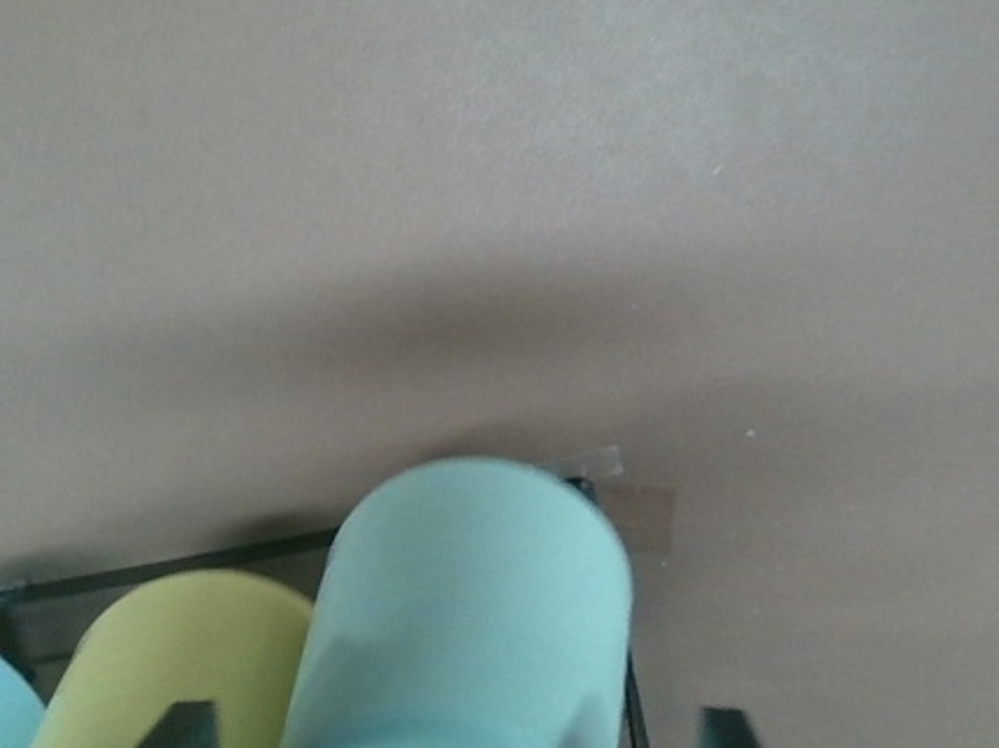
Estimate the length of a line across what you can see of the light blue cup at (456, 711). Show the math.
Actual size: about 6.0 cm
Endpoints: (296, 693), (619, 731)
Size in pixels = sqrt((619 - 296)^2 + (731 - 693)^2) = 325 px
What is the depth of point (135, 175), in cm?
27.6
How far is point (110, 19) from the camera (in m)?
0.266
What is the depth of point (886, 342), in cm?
28.5
